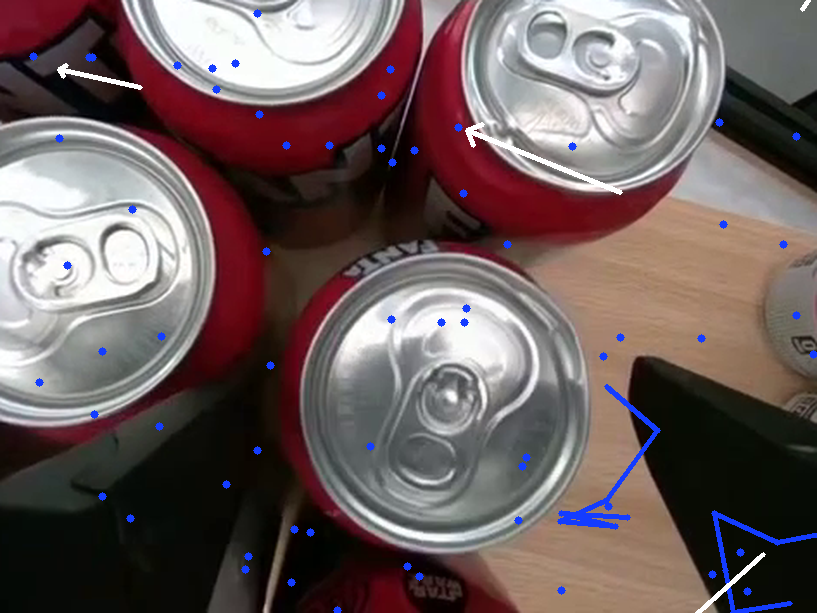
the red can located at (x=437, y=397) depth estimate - 100 mm.
